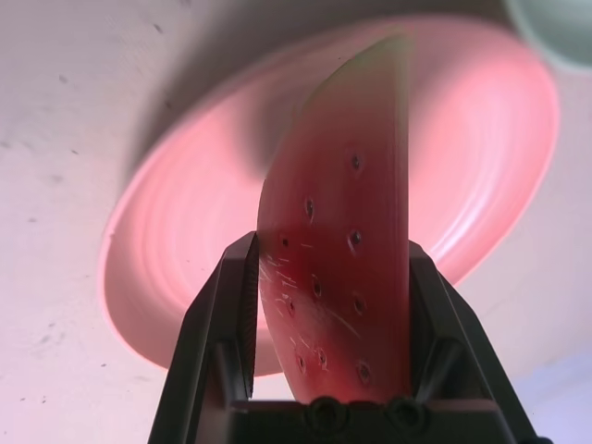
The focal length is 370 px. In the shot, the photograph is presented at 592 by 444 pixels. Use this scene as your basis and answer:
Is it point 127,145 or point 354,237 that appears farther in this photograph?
point 127,145

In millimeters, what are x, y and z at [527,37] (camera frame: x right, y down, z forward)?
(78, -61, 119)

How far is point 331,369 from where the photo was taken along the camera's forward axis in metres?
0.11

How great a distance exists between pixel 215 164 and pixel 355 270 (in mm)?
64

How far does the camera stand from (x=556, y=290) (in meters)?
0.33

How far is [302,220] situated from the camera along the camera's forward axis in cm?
10.8

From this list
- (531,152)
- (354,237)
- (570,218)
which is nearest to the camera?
(354,237)

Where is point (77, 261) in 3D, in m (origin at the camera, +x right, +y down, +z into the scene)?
(-0.087, 0.016, 0.147)

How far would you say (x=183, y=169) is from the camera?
0.412ft

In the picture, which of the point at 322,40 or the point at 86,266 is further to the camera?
the point at 86,266

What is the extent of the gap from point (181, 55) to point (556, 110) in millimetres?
141

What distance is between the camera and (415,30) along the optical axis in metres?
0.11

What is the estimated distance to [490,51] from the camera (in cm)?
11.7

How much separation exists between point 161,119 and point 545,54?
13.3 centimetres

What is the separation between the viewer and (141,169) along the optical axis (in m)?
0.12

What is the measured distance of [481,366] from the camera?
74 mm

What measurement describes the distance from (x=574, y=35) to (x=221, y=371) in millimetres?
156

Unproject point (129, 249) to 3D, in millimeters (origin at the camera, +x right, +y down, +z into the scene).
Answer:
(-65, 11, 145)

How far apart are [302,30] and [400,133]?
5.5cm

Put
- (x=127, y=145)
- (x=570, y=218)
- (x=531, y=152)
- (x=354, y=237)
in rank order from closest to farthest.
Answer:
(x=354, y=237) → (x=127, y=145) → (x=531, y=152) → (x=570, y=218)

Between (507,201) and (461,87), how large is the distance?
88mm

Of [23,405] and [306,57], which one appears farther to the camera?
[23,405]

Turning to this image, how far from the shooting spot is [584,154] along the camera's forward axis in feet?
0.64
